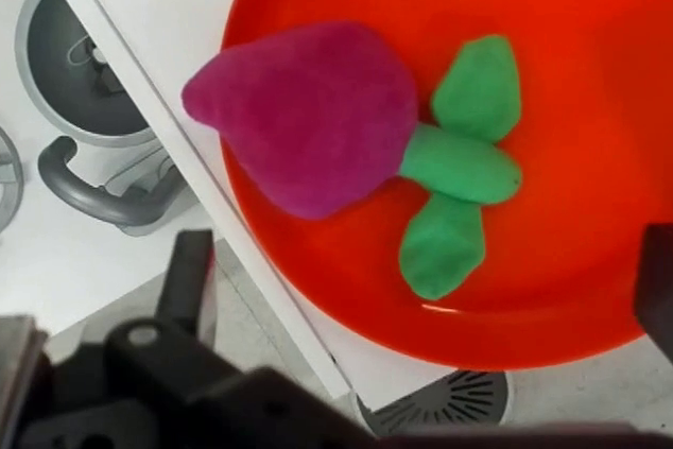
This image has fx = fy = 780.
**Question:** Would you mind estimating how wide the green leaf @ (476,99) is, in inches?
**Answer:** About 1.1in.

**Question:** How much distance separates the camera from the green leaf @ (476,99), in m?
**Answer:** About 0.256m.

